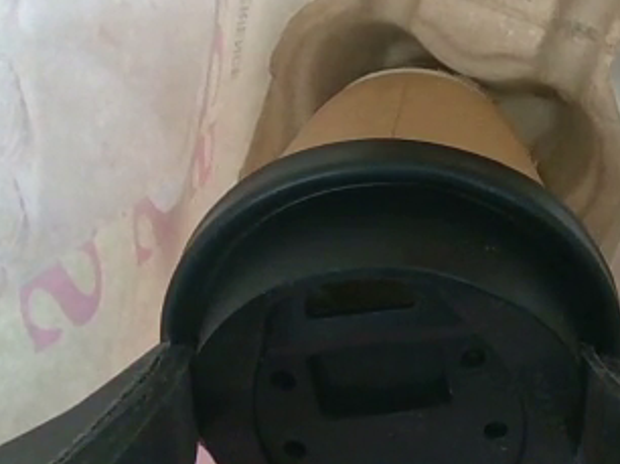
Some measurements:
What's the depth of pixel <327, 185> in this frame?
13.8 centimetres
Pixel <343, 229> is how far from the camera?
13.2 centimetres
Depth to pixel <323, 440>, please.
14.7 centimetres
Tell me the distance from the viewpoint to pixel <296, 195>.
13.9 centimetres
